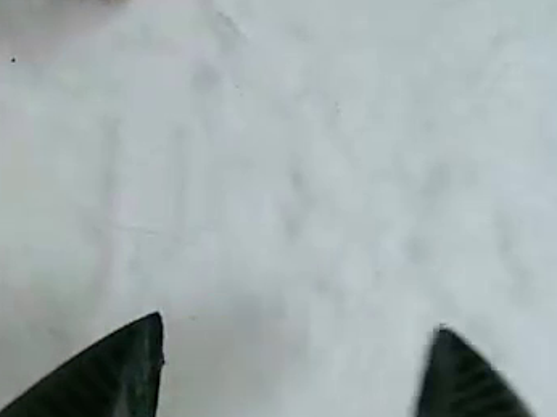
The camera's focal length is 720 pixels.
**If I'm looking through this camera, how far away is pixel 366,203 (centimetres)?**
Close to 18.4 centimetres.

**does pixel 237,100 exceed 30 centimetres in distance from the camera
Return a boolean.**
False

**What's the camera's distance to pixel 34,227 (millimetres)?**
Pixel 34,227 sits about 169 millimetres away.

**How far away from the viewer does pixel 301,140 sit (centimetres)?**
Roughly 18.8 centimetres from the viewpoint.

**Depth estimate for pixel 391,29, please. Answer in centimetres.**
It's roughly 20.8 centimetres from the lens.

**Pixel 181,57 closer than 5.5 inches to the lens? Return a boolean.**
False

